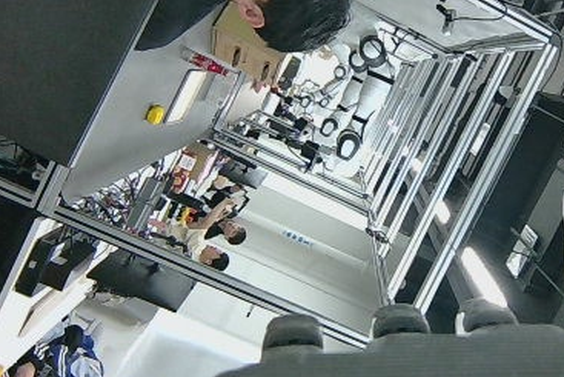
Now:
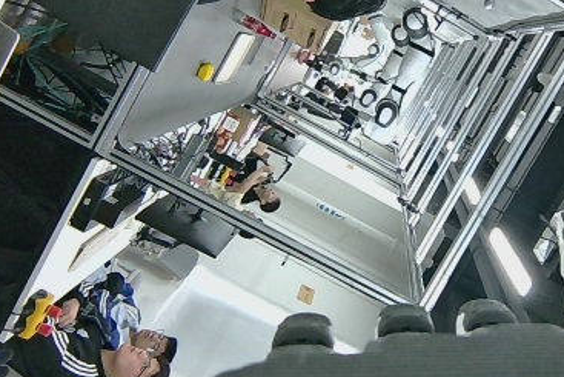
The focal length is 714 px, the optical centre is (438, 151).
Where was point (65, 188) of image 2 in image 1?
[7, 251]
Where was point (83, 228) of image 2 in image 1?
[30, 293]
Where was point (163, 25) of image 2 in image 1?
[78, 114]
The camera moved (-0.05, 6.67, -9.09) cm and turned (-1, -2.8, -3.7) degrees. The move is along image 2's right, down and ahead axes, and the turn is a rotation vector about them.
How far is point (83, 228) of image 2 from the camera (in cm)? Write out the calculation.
In image 1: (30, 293)
Lens distortion: small
Without the rotation = (30, 293) rotated by (1, 2.8, 3.7) degrees = (69, 252)
Shift in y = 252 − 228 = 24 px
Pixels from centre = 252 − 151 = 101 px
Depth = (focal length × move down − pixels from centre × move ahead) / shift = (714 × 6.67 − 101 × (-9.09)) / 24 = (4762.38 − (-918.09)) / 24 = 5680.47 / 24 = 236.7 cm
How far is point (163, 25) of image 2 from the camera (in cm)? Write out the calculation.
In image 1: (78, 114)
Lens distortion: small
Without the rotation = (78, 114) rotated by (1, 2.8, 3.7) degrees = (124, 81)
Shift in y = 81 − 25 = 56 px
Pixels from centre = 81 − 151 = -70 px
Depth = (focal length × move down − pixels from centre × move ahead) / shift = (714 × 6.67 − (-70) × (-9.09)) / 56 = (4762.38 − 636.3) / 56 = 4126.08 / 56 = 73.7 cm
